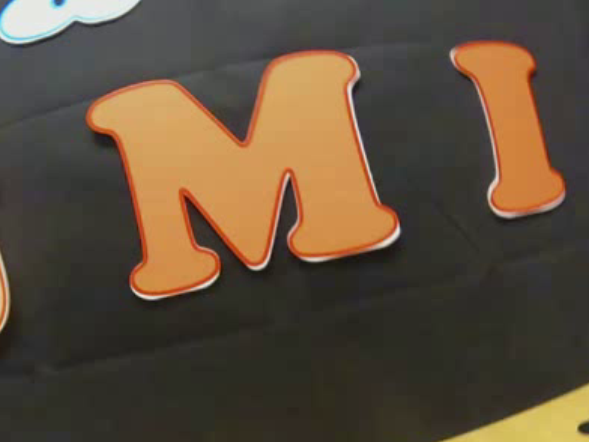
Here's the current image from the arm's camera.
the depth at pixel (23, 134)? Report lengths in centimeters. 60
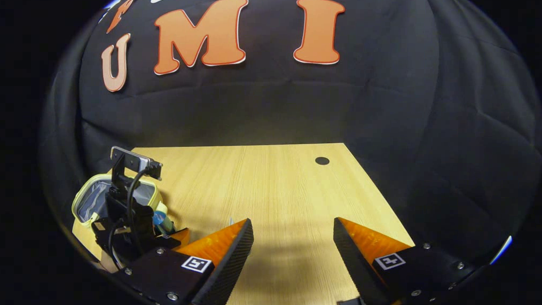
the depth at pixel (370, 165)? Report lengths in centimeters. 74
